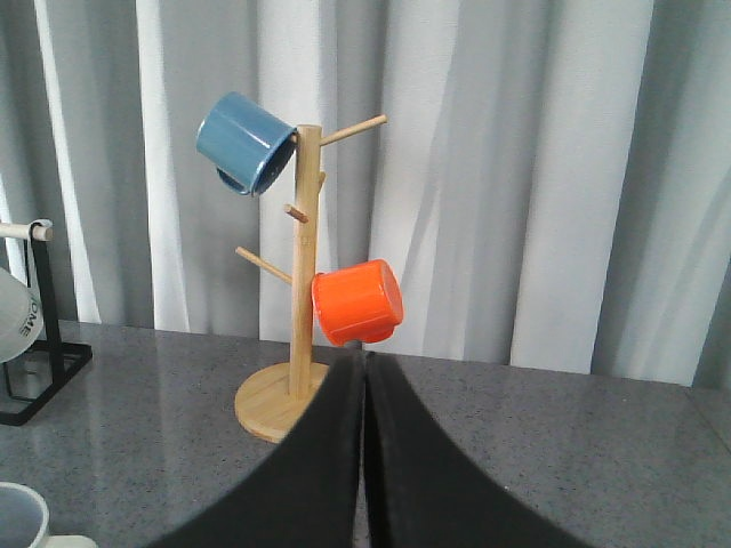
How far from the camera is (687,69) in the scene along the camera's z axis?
0.564m

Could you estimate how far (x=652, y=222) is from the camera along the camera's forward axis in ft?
2.023

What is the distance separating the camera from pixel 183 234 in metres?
0.677

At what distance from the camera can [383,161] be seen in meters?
0.626

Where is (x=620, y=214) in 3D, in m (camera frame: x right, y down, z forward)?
(0.286, -0.052, 0.625)

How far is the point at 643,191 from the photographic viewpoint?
2.010 feet

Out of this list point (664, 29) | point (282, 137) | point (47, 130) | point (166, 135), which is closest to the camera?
point (282, 137)

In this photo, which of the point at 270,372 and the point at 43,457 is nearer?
the point at 43,457

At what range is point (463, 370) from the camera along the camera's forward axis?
0.677 m

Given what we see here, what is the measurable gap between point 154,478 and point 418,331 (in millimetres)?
337

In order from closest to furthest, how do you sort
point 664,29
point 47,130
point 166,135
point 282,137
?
point 282,137 < point 664,29 < point 166,135 < point 47,130

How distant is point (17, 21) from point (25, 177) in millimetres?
181

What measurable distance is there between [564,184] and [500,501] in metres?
0.580

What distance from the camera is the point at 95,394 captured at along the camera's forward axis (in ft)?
1.945

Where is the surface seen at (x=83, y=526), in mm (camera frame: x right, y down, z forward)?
(-213, 204, 435)

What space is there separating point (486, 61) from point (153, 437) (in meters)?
0.492

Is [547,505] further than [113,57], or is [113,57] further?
[113,57]

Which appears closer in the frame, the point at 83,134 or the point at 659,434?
the point at 659,434

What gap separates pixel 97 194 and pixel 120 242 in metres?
0.069

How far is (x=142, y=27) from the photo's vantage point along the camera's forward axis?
0.598 m

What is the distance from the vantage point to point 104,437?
1.742ft

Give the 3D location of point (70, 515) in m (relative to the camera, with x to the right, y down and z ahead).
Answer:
(-0.228, 0.200, 0.445)

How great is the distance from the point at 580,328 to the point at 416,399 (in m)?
0.620
